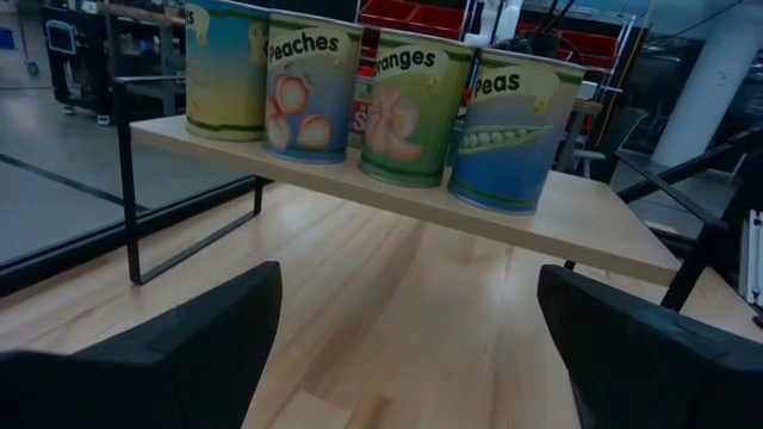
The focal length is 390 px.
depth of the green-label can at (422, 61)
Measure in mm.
around 241 millimetres
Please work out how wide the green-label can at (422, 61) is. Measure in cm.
around 6.0 centimetres
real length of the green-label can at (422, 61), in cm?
around 9.6 centimetres
